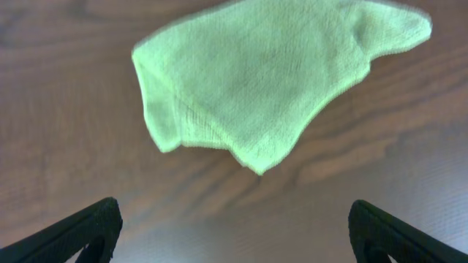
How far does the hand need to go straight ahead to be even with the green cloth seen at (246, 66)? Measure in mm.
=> Approximately 147 millimeters.
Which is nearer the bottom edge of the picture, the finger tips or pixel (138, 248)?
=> Pixel (138, 248) is closer to the bottom edge than the finger tips.
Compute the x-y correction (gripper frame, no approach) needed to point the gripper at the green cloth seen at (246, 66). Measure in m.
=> Shift 0.012 meters to the right and 0.034 meters up.
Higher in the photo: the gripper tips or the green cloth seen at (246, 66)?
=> The green cloth seen at (246, 66) is higher in the photo.
